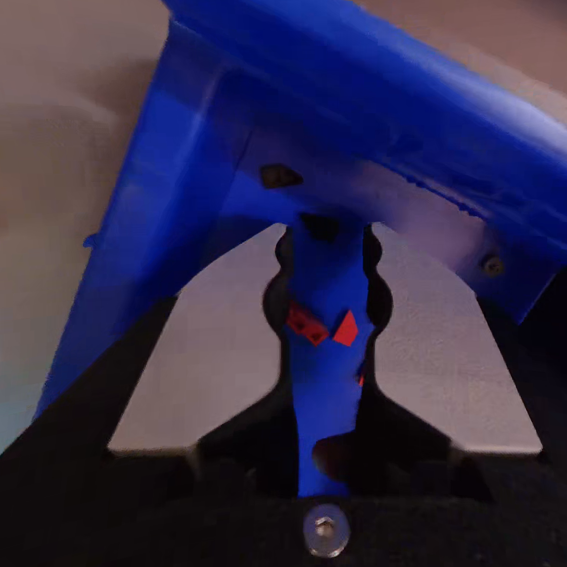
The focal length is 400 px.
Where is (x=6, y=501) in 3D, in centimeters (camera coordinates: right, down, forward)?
(-3.8, 3.0, 6.4)

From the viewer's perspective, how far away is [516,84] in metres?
0.127

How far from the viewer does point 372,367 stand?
0.248ft

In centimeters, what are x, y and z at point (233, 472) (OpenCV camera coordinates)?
(-0.6, 2.8, 6.3)

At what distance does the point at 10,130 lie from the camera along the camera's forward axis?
154 millimetres

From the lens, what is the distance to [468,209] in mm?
136

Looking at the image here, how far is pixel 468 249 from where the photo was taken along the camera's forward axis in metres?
0.148

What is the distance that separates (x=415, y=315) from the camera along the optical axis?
0.085 metres

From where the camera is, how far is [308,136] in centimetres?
14.1

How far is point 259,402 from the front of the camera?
0.072m

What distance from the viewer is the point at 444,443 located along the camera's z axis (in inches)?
2.47
